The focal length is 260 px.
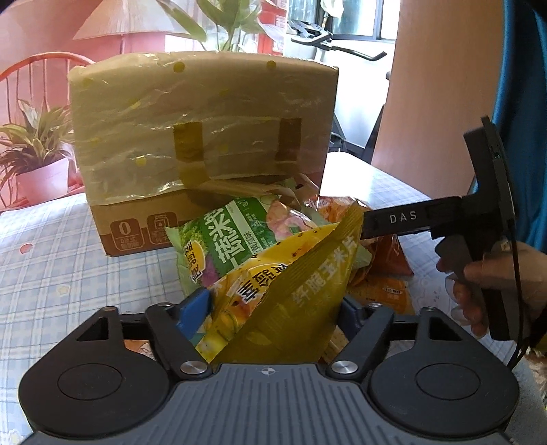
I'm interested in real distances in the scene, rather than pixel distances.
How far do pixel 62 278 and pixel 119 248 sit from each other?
0.090 metres

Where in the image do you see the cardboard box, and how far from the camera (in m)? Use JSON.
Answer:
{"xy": [202, 136], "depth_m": 0.235}

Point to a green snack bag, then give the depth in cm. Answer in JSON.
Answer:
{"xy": [225, 243], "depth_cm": 19.3}

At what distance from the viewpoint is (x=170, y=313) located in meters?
0.097

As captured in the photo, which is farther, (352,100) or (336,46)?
(352,100)

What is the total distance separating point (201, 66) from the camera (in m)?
0.190

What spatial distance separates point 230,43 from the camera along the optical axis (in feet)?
1.785

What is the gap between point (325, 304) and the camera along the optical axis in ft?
0.372

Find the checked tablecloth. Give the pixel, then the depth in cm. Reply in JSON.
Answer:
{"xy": [68, 259], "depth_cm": 26.1}

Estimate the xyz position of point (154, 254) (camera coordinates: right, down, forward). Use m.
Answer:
(-0.139, 0.028, 0.292)

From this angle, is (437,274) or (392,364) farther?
(437,274)

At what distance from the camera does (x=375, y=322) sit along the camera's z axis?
82 mm

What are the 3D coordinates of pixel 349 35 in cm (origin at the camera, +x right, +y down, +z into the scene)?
(57.1, -136.9, 133.8)

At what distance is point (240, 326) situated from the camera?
0.112 metres

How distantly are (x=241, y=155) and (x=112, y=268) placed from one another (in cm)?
20.1

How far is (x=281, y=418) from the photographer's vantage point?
0.141 ft

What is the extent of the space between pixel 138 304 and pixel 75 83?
0.744 ft

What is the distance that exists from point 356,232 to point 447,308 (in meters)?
0.228

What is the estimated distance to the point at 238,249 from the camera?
7.30 inches

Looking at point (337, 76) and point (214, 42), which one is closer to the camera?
point (337, 76)

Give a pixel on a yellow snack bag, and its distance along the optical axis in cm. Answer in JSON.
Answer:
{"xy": [291, 294], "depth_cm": 10.9}
